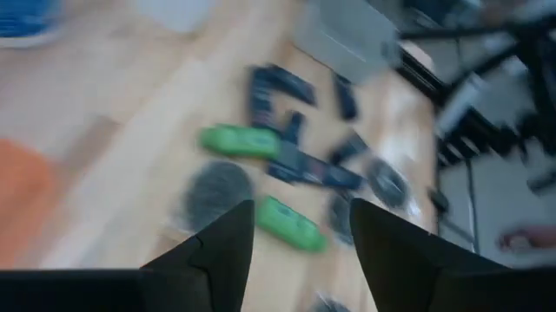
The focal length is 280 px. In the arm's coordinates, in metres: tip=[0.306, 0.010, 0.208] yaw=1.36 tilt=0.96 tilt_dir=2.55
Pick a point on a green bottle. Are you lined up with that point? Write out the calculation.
Green bottle: at (288, 224)
Spot straight below the gripper: (189, 274)
Gap right in the picture ≈ 0.100 m
Gap up in the picture ≈ 0.057 m
Picture right, in the arm's axes = (cos(yaw), sin(yaw)) = (cos(1.36), sin(1.36)) = (0.209, 0.978)
Picture up, in the arm's axes = (-sin(yaw), cos(yaw)) = (-0.978, 0.209)
Move = gap right × picture right + gap up × picture up = 0.100 × (0.209, 0.978) + 0.057 × (-0.978, 0.209) = (-0.035, 0.110) m
Goal = tip + move = (0.306, 0.010) + (-0.035, 0.110) = (0.271, 0.120) m
Length of the move = √((-0.035)² + 0.110²) = 0.115 m
Lined up (within 0.02 m)? 0.115 ≥ 0.02, so no
